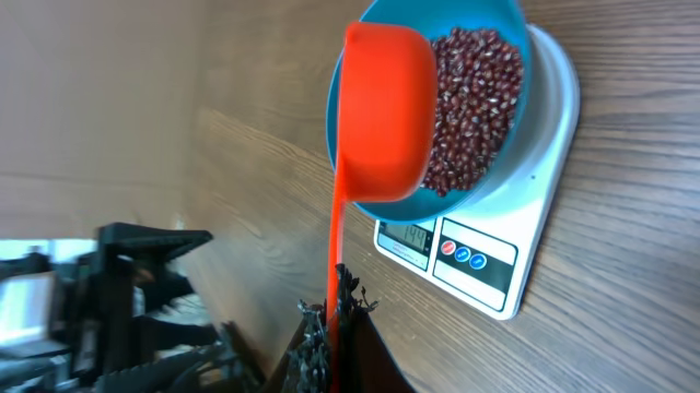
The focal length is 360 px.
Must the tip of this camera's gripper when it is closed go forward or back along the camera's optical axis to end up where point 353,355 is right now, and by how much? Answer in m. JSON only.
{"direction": "back", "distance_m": 0.026}

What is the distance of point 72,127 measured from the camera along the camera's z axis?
782 mm

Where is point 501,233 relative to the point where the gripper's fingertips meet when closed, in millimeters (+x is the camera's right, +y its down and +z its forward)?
(114, -7, 166)

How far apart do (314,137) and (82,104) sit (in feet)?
2.04

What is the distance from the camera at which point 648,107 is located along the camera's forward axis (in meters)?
0.22

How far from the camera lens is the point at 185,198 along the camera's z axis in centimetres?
95.1

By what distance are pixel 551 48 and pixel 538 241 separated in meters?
0.14

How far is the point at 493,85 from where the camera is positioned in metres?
0.24

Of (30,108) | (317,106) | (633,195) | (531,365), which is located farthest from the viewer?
(30,108)

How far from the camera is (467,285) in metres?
0.29

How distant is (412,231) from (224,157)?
0.54 m

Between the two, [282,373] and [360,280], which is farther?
[360,280]

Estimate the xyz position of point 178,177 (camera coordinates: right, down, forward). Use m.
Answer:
(-0.459, -0.048, 0.964)

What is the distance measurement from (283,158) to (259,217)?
0.12 m

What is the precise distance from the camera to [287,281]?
0.53 metres

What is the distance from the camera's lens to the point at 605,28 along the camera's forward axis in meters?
0.24

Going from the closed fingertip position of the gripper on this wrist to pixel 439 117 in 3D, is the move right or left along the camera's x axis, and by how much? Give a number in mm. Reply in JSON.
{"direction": "right", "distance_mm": 69}

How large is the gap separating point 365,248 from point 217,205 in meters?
0.48

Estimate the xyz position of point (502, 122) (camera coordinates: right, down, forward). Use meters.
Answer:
(0.103, -0.048, 0.234)

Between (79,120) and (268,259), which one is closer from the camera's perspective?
(268,259)

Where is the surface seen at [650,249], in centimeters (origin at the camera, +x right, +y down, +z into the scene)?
(18.3, 3.3, 21.2)

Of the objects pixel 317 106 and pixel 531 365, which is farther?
pixel 317 106

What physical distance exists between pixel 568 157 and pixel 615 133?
0.100 ft

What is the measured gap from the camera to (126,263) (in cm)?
30.2

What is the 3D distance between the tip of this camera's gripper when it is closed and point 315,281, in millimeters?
390

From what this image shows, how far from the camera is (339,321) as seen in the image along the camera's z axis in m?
0.08

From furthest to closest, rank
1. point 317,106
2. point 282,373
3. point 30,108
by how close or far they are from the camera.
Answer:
point 30,108, point 317,106, point 282,373
